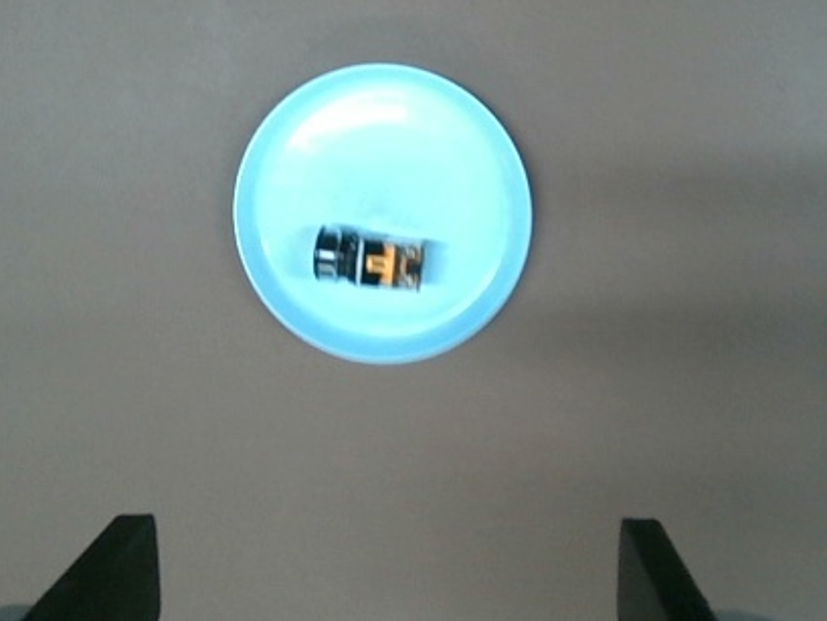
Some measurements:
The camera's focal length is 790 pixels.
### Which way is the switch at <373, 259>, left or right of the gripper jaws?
That's left.

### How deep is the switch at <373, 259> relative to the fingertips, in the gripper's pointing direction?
0.313 metres ahead.

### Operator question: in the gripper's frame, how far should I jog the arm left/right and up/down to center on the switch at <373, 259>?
It's 0.029 metres to the left and 0.038 metres up in the gripper's frame.

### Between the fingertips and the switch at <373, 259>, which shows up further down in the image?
The fingertips are further down in the image.

